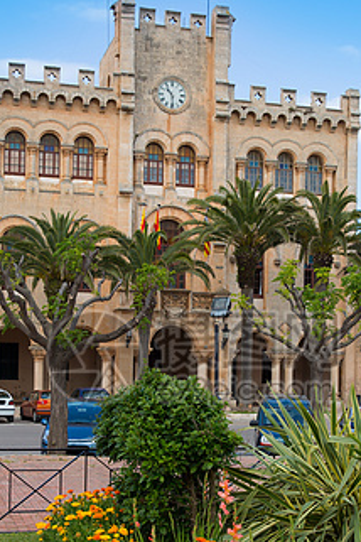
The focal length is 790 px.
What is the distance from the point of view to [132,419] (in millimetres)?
6693

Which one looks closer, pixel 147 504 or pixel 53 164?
pixel 147 504

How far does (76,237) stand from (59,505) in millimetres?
16000

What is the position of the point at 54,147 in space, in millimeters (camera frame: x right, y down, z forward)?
(-6275, -6094, 40399)

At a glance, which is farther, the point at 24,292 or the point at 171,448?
the point at 24,292

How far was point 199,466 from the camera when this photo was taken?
6.47 m

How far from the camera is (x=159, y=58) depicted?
42233 millimetres

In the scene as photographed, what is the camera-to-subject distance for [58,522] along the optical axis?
7305 mm

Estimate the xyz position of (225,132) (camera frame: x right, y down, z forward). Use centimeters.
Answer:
(234, -714, 4201)

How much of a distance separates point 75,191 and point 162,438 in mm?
34248

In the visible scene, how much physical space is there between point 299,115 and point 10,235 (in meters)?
18.2

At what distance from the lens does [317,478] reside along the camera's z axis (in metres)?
6.03

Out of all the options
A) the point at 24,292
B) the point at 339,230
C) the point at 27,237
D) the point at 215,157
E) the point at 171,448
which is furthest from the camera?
the point at 215,157

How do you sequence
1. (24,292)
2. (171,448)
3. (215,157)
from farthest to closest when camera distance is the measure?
(215,157)
(24,292)
(171,448)

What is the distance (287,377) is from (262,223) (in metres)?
11.4

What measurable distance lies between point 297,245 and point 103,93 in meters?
12.9

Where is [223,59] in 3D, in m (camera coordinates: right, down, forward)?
(2.25, -10.87, 42.33)

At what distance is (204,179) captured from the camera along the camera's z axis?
138ft

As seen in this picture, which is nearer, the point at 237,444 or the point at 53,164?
the point at 237,444

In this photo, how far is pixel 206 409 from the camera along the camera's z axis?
6.74 metres

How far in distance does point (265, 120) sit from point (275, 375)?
13.7m

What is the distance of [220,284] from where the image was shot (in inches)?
1616

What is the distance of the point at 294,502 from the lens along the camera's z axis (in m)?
6.07
